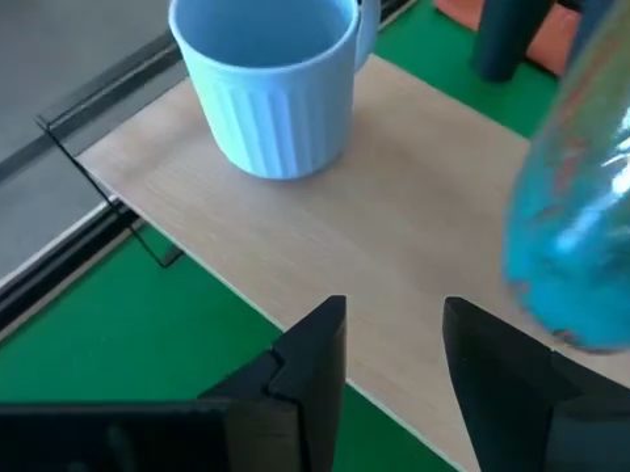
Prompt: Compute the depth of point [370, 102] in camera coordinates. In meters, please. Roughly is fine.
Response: Roughly 0.30 meters

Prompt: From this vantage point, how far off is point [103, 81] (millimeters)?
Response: Roughly 270 millimeters

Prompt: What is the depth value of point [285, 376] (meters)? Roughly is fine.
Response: Roughly 0.07 meters

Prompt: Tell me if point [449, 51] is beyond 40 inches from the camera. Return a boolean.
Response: False

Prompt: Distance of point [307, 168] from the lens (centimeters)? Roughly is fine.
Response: Roughly 25 centimeters

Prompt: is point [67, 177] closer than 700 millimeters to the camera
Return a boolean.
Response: False

